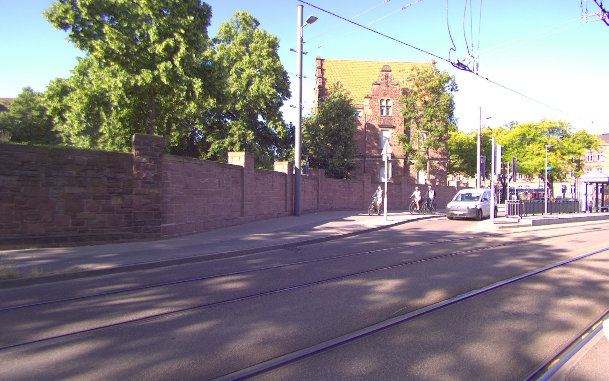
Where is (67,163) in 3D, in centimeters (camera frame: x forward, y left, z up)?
(793, 577, 63)

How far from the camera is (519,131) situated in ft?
166

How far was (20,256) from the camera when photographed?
21.3 ft

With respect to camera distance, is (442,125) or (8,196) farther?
(442,125)

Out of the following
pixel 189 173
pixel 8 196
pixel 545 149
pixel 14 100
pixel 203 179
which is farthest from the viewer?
pixel 14 100

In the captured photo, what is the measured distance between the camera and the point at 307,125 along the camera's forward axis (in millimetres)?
26989

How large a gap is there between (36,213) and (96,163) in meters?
1.67

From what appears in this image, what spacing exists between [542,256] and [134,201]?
10428mm

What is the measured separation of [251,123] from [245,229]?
23.6 m

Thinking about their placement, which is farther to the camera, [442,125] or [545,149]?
[545,149]

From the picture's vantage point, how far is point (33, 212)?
24.8 feet

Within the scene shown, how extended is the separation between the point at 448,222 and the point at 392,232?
563 centimetres

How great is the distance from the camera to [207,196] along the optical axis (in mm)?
11018

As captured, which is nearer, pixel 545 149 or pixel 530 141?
pixel 530 141

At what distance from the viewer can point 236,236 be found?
9.46 metres

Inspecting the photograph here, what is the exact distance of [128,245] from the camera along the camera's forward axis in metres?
7.83

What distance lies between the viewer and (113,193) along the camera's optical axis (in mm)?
8478

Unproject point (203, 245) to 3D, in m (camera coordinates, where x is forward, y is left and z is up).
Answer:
(8.12, 2.50, -1.30)

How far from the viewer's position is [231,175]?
40.3 ft

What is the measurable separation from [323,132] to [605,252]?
21234mm

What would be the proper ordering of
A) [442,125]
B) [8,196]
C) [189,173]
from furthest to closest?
[442,125] → [189,173] → [8,196]

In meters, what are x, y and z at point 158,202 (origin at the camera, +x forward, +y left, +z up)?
(9.09, 4.05, -0.32)

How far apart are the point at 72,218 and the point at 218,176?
459 centimetres
